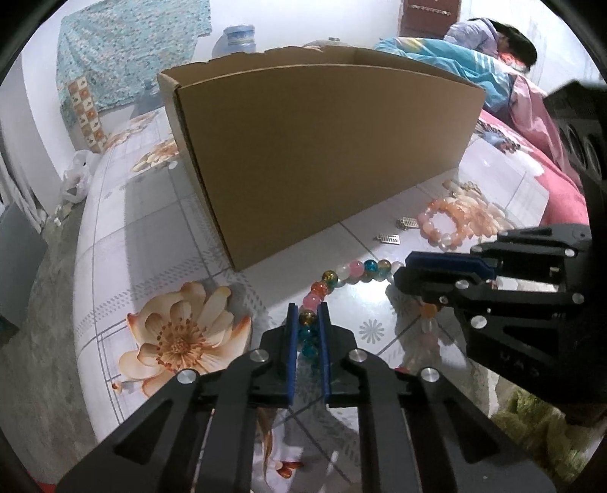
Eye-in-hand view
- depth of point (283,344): 8.4 centimeters
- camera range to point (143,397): 9.7 centimeters
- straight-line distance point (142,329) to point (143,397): 4.5 centimeters
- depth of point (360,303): 13.8 centimeters
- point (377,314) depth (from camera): 13.3 centimeters
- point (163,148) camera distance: 26.1 centimeters
